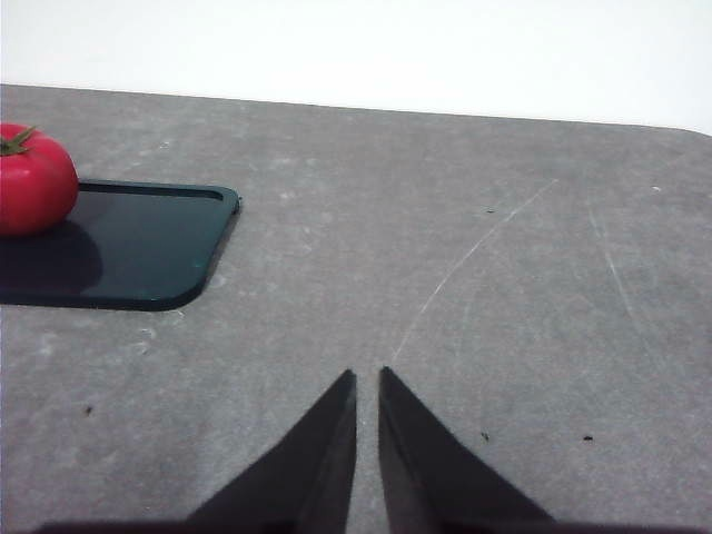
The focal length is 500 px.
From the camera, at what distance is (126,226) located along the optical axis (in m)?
0.384

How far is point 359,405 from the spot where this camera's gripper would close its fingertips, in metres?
0.147

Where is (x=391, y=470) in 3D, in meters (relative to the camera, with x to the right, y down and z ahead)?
(0.005, 0.041, 0.101)

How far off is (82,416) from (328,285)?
16.4 centimetres

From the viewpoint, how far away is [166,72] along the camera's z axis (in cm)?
66.8

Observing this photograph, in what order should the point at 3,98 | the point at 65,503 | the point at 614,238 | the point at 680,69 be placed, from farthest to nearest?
1. the point at 680,69
2. the point at 3,98
3. the point at 614,238
4. the point at 65,503

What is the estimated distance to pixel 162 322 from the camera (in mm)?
306

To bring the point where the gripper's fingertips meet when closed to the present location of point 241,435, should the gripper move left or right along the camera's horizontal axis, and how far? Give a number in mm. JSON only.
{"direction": "left", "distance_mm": 60}

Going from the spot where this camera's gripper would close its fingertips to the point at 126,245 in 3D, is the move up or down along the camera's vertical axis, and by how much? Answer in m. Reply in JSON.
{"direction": "up", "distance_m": 0.044}

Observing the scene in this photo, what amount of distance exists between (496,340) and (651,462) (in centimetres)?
10.1

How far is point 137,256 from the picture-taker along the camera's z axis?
352 millimetres

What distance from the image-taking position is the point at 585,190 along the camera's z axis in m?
0.519

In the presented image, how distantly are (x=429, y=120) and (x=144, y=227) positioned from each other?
42.0 centimetres

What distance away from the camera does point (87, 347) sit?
11.14 inches

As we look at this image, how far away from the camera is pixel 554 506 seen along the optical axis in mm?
224

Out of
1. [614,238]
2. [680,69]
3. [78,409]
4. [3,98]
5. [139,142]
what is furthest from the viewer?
[680,69]

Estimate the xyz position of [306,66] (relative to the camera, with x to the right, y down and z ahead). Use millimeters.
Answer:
(-77, -264, 665)

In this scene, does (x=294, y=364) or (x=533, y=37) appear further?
(x=533, y=37)

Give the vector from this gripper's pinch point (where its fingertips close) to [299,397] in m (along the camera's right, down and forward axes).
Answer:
(-0.035, 0.040, 0.142)

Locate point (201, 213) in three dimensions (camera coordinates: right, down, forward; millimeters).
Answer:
(-133, -43, 411)

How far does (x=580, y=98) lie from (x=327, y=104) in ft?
1.139

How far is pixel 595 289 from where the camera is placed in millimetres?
370

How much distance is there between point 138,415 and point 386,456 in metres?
0.186

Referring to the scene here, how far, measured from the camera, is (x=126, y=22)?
633 mm

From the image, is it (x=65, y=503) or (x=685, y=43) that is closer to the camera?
(x=65, y=503)

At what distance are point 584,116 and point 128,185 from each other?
0.597 meters

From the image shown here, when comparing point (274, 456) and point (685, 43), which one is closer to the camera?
point (274, 456)
